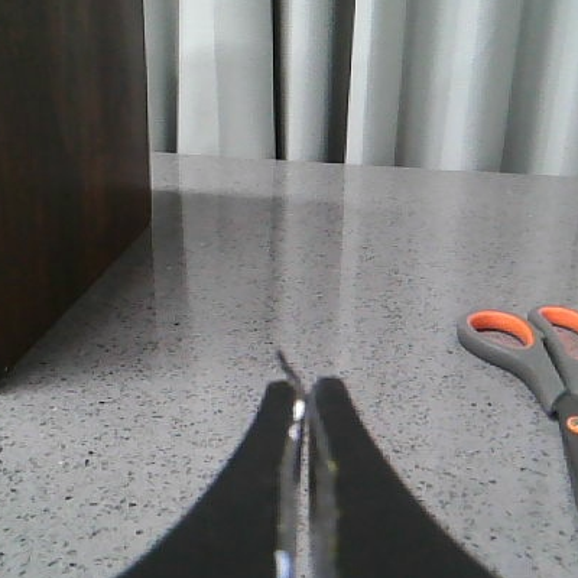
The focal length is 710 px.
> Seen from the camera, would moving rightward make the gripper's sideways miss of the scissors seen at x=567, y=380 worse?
No.
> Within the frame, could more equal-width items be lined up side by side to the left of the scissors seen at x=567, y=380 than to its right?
Yes.
